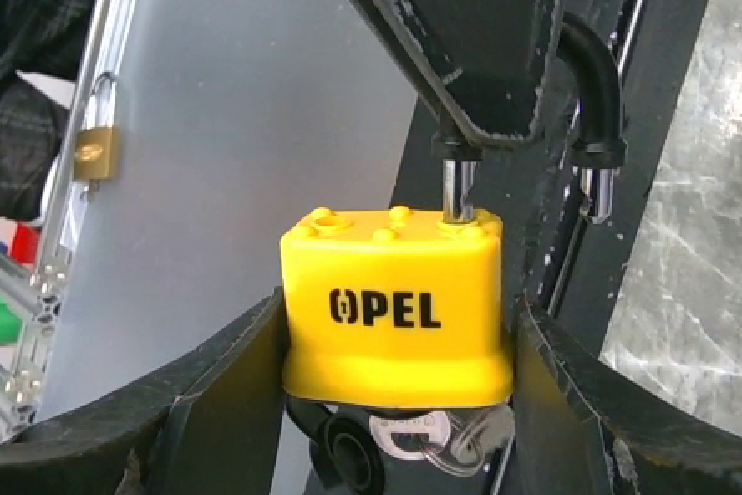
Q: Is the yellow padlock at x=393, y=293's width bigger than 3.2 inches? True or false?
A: False
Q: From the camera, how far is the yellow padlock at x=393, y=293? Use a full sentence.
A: Relative to the camera, the yellow padlock at x=393, y=293 sits at a depth of 4.9 inches.
